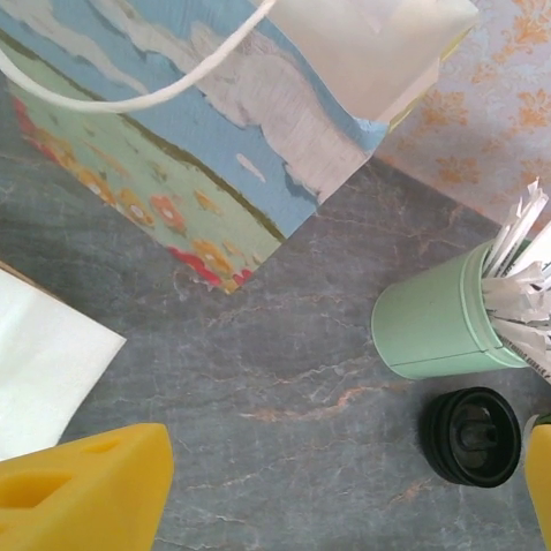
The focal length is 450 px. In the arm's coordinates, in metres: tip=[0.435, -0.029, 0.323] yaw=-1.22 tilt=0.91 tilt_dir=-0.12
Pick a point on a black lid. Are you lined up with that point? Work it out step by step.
Black lid: pixel (469, 427)
Going straight down, the gripper lands at: (153, 434)
Error right in the image: about 0.279 m
Error up in the image: about 0.005 m
Image right, in the arm's axes = (cos(yaw), sin(yaw)) = (cos(-1.22), sin(-1.22)) = (0.344, -0.939)
Image up, in the arm's axes = (-sin(yaw), cos(yaw)) = (0.939, 0.344)
Move = error right * image right + error up * image up = 0.279 * (0.344, -0.939) + 0.005 * (0.939, 0.344) = (0.101, -0.260) m
Target = tip + move = (0.435, -0.029) + (0.101, -0.260) = (0.536, -0.289) m
Length of the move = sqrt(0.101^2 + (-0.260)^2) = 0.279 m
Lined up (within 0.02 m)? 0.279 >= 0.02, so no
